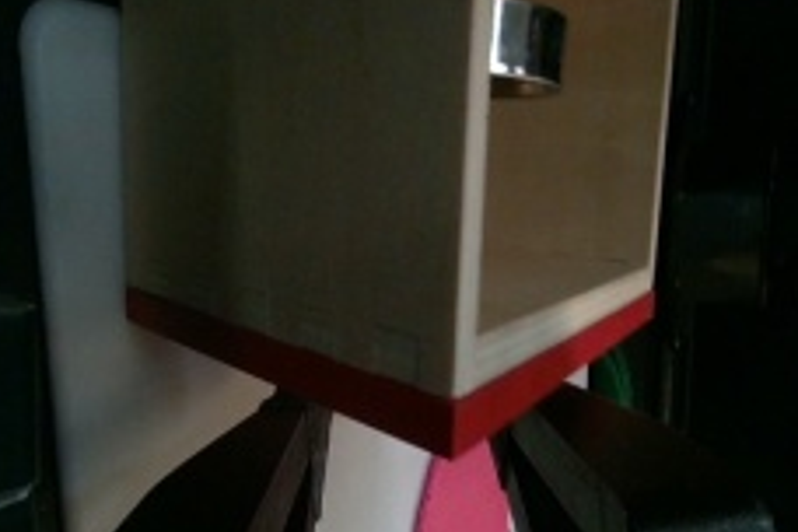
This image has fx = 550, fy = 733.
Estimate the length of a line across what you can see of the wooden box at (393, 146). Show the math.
Actual size ≈ 11.8 cm
Edges: (127, 146), (659, 146)
Apparent size = 659 - 127 = 532 px
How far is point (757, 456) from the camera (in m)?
0.637
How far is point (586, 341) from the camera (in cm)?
10.4
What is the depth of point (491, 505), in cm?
24.7
